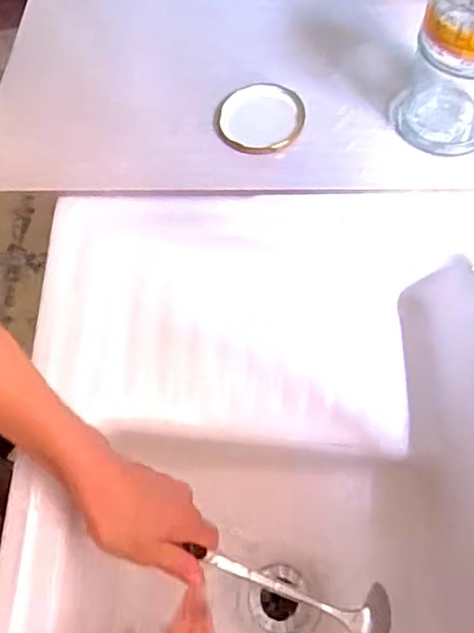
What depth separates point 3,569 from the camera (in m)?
0.44

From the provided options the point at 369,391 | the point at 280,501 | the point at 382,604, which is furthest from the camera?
the point at 280,501

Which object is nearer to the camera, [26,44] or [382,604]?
[382,604]

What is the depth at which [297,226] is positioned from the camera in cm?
53.2

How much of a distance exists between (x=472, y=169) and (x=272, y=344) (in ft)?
0.75

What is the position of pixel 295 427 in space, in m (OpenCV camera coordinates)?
(0.053, 0.101, 0.552)

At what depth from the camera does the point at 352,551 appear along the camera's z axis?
1.992ft

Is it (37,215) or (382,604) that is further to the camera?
(37,215)

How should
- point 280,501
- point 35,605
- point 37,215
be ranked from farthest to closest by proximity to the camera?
1. point 37,215
2. point 280,501
3. point 35,605

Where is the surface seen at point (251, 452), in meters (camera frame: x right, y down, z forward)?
(0.014, 0.140, 0.626)

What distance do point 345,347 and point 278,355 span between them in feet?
0.22

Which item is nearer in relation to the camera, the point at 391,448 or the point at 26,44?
the point at 391,448

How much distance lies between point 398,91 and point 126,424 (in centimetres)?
38.4

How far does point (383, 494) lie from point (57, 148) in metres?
0.46

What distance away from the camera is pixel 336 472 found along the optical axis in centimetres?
62.0

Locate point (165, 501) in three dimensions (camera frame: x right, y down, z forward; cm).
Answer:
(-5.2, 13.4, 44.0)

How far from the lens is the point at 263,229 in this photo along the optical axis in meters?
0.53

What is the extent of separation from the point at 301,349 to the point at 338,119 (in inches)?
8.45

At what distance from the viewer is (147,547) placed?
16.89 inches

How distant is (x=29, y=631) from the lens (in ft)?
1.43

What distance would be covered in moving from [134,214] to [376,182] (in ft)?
0.71

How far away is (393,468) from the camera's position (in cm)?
60.7

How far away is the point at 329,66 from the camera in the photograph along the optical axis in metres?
0.57
